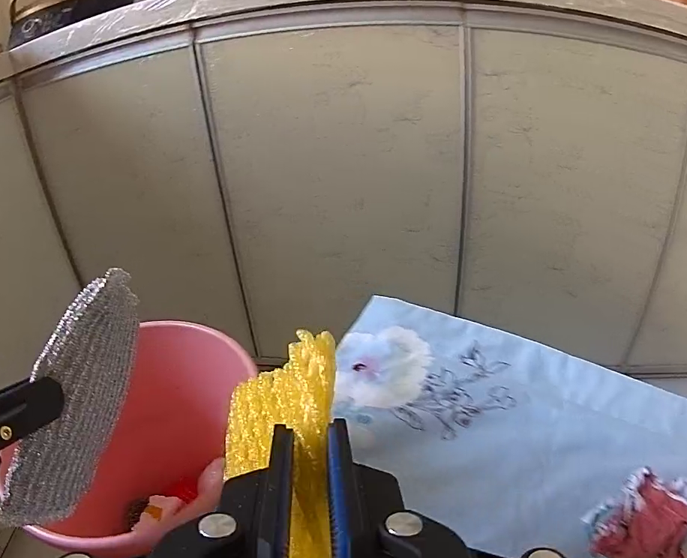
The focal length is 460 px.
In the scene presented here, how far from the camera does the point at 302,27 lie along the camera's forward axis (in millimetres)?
588

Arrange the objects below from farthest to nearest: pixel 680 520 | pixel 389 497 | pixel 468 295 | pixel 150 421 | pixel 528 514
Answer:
pixel 468 295
pixel 150 421
pixel 528 514
pixel 680 520
pixel 389 497

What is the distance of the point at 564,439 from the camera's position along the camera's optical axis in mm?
269

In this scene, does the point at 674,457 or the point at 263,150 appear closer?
the point at 674,457

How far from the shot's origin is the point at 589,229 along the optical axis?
70.0 cm

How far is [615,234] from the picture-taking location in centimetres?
69.8

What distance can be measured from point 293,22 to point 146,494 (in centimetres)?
64.1

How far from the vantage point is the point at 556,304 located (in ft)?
2.601

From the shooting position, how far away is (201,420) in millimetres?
428

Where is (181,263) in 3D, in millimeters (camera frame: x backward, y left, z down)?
(-838, 306, -32)

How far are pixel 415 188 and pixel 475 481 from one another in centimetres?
52.6

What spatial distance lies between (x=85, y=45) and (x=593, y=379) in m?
0.809

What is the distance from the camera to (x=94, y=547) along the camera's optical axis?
0.205 meters

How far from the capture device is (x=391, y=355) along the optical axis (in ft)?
1.110

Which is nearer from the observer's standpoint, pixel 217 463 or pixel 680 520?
pixel 680 520

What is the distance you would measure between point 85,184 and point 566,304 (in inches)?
36.36

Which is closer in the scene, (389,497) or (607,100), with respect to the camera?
(389,497)

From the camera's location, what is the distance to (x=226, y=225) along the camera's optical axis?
78.2cm

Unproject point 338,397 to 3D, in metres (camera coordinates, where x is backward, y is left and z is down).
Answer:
(-0.310, 0.003, 0.081)

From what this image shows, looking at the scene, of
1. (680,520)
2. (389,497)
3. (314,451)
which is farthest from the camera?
(680,520)

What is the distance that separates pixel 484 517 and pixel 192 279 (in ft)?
2.423

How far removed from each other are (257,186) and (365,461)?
0.556 m

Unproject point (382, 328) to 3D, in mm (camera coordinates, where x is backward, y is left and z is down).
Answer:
(-361, -31, 39)
